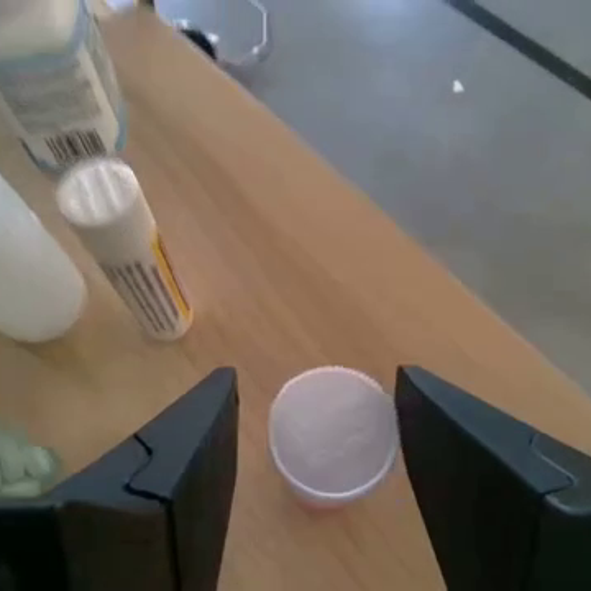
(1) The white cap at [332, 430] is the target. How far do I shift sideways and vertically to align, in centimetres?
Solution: Correction is 0.1 centimetres right and 0.5 centimetres down.
